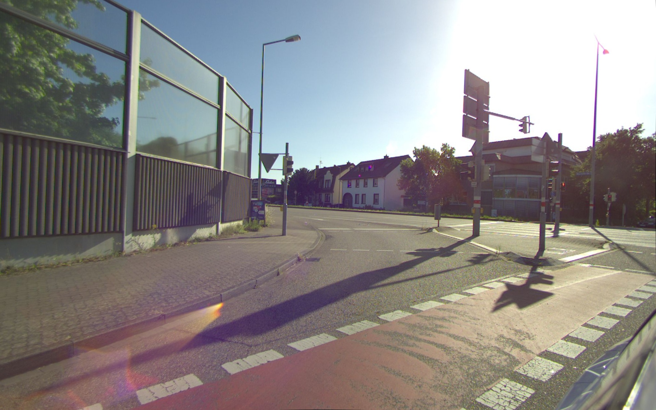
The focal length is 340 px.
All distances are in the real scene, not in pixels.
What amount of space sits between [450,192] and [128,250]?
50190 mm

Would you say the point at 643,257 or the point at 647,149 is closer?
the point at 643,257

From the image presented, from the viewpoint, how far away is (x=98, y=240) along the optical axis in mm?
7185

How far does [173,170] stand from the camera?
358 inches

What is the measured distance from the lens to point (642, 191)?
161 feet

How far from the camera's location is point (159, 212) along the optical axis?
28.3 ft

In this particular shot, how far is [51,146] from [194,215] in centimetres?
416

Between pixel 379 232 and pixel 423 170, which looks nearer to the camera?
pixel 379 232

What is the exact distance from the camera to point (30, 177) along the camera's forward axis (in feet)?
19.8

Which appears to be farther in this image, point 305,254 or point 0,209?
point 305,254

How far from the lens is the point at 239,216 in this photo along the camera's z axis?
44.8 feet

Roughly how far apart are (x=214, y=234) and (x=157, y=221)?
9.16 ft

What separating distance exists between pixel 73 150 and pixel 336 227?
12180mm

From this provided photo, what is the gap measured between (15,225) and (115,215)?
1753mm

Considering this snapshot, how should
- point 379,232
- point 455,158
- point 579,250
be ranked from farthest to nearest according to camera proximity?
point 455,158, point 379,232, point 579,250

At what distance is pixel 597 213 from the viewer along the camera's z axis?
4610cm

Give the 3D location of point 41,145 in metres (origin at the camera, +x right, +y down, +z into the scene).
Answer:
(-5.14, -0.98, 6.17)

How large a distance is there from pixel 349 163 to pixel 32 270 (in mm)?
74656

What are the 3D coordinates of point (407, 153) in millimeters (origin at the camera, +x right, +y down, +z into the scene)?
(15582, -8531, 63079)

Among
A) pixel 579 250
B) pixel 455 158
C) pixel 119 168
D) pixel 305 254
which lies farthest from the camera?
pixel 455 158

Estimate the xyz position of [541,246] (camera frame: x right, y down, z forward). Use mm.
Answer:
(7044, 1426, 10988)

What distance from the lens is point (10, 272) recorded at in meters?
5.59

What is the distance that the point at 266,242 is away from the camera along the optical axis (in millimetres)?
10489
